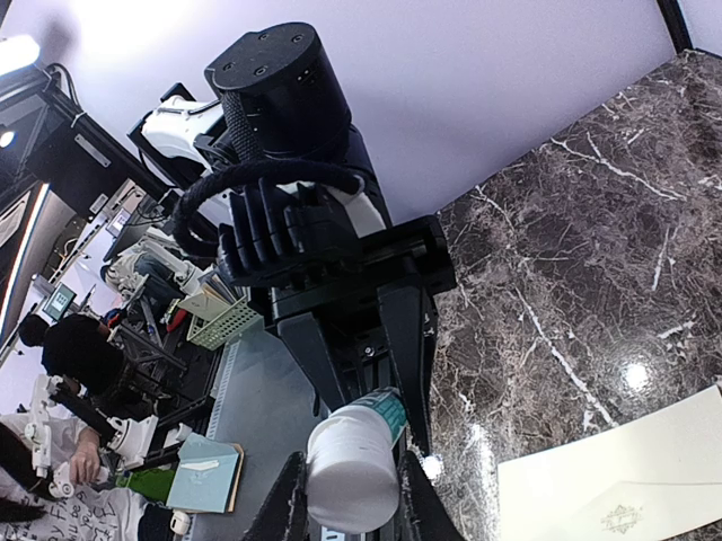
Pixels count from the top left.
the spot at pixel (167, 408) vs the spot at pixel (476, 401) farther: the spot at pixel (167, 408)
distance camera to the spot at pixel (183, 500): 23.8 inches
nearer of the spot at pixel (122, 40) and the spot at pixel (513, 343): the spot at pixel (513, 343)
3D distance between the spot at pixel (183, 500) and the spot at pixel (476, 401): 23.1 inches
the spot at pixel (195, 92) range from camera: 23.4 inches
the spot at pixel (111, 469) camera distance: 32.3 inches
